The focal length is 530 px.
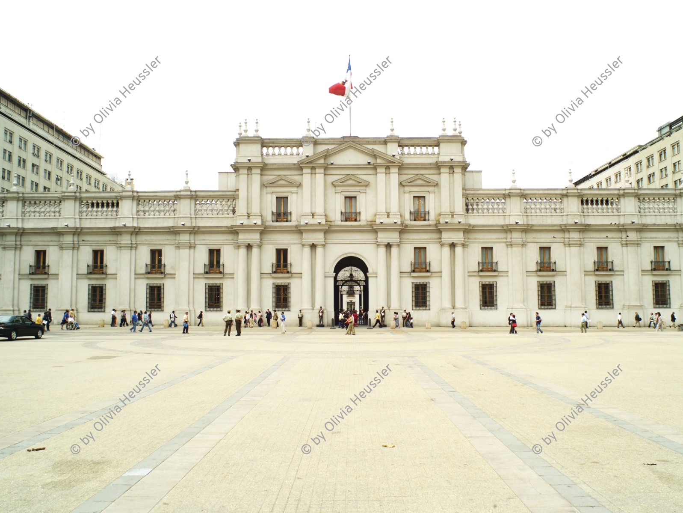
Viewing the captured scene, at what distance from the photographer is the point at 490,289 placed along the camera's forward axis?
4433 centimetres

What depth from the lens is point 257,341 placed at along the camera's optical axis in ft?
93.4

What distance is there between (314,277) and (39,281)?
23231mm

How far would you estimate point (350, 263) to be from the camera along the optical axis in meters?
47.1

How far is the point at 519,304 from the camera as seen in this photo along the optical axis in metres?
43.6

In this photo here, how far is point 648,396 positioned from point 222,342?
20731 millimetres

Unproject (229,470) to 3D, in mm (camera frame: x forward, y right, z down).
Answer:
(6817, -1436, 2743)

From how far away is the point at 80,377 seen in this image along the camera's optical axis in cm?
1497

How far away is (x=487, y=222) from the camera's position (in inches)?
1766

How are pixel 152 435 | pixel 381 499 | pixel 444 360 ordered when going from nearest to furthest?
pixel 381 499 → pixel 152 435 → pixel 444 360

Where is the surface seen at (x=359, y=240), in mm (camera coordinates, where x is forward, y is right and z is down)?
(44455, 1474, -1384)

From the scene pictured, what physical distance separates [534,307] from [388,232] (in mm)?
13622

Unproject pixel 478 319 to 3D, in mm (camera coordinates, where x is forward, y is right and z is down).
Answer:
(43847, 11346, 5224)

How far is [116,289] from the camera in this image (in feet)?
147

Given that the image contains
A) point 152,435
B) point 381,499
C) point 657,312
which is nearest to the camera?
point 381,499

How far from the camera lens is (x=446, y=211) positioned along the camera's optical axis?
44.3 m

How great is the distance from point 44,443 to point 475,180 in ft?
142

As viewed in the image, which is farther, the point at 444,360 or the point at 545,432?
the point at 444,360

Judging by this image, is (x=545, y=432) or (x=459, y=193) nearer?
(x=545, y=432)

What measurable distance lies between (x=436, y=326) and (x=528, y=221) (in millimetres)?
11891

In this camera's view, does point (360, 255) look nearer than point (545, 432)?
No

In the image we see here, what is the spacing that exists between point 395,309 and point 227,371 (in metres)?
27.9

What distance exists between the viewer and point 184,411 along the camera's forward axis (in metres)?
10.4
